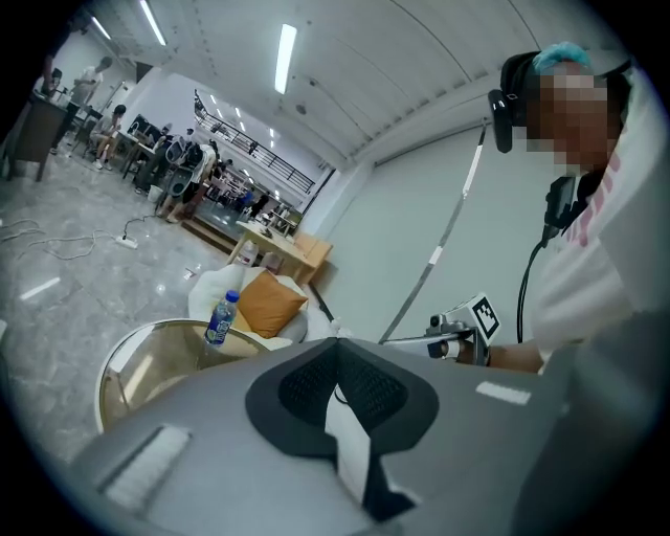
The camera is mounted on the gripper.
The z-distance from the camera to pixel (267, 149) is 4.98 m.
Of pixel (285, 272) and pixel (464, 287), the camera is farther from pixel (285, 272).
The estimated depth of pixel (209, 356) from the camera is 0.41 m.
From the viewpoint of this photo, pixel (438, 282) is 0.70 m away.
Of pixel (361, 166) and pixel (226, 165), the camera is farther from pixel (226, 165).
